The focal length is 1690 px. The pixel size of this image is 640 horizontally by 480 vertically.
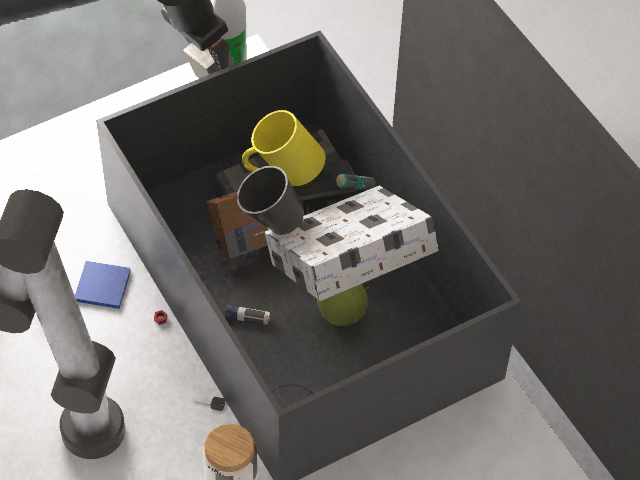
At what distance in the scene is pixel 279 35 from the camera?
3912mm

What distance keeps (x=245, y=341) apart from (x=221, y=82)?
0.417 metres

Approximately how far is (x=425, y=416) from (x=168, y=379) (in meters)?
0.401

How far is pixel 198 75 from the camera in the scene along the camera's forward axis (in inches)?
111.63

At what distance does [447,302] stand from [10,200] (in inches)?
32.51

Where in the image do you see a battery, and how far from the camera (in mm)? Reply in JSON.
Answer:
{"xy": [247, 315], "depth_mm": 2669}

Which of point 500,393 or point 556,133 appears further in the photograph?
point 556,133

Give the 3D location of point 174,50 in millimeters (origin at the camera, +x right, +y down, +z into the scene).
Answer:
(-280, -364, 3256)

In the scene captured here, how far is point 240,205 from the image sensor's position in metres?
2.548

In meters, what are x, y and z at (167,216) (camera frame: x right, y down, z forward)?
(-0.252, -0.039, 2.801)

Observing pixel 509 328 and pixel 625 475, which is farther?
pixel 625 475

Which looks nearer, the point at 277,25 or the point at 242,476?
the point at 242,476

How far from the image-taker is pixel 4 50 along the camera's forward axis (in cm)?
300.9

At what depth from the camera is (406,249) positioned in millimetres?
2539

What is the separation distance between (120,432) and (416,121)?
113.2cm

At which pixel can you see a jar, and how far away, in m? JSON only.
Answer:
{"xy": [230, 454], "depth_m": 2.383}

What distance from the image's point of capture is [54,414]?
2.584 meters

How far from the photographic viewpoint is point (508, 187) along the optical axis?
3148 millimetres

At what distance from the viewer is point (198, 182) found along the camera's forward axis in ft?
9.328
